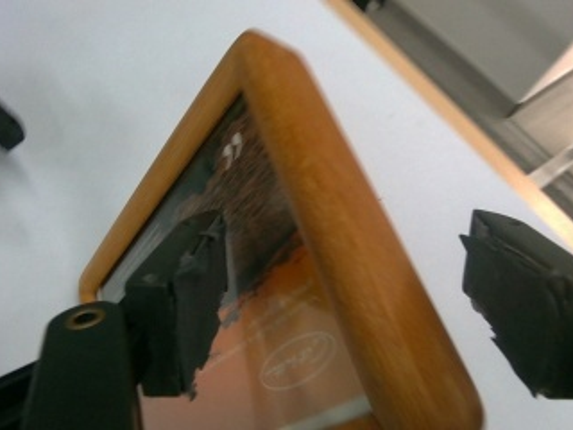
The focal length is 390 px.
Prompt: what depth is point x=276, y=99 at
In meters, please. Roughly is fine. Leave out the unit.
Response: 0.11

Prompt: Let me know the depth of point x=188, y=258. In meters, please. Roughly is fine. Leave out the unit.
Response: 0.08

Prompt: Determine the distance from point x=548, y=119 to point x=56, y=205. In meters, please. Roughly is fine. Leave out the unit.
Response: 2.11

